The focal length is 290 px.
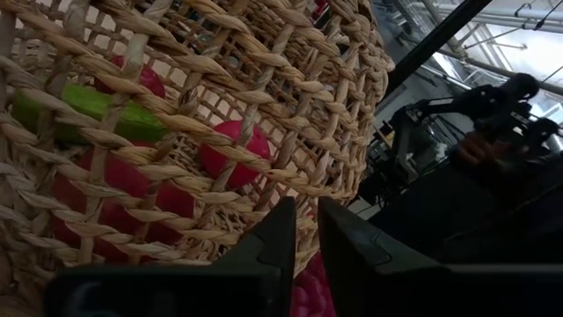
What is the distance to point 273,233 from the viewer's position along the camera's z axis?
0.073 metres

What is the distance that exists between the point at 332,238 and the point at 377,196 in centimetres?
97.8

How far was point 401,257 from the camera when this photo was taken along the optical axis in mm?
61

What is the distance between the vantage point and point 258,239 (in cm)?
6.9

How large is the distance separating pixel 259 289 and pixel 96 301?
19 mm

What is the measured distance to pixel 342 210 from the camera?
3.52 inches

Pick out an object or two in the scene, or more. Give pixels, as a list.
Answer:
- basket wall (220, 132)

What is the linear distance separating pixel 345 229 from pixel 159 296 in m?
0.053

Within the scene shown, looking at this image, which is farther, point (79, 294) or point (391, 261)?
point (391, 261)

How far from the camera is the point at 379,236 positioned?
7.2 cm

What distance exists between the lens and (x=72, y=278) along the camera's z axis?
0.107ft

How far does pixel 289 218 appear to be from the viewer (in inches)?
3.29

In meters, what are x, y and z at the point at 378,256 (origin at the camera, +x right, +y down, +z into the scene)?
(0.021, 0.021, 0.062)

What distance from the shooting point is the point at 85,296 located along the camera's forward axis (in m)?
0.033

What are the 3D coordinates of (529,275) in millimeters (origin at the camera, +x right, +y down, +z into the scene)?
(30, 14, 35)
